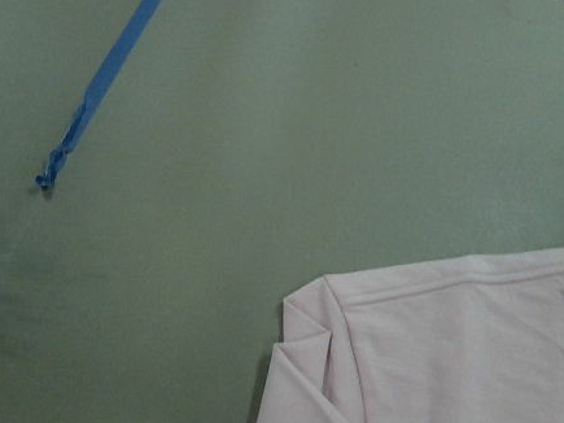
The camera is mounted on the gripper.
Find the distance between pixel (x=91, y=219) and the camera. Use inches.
10.6 inches
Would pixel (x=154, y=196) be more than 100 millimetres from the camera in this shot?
Yes
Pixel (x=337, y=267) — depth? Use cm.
27.9 centimetres
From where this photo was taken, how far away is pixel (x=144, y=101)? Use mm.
307 millimetres
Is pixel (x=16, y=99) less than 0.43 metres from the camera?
Yes
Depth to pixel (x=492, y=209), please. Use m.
0.311 metres
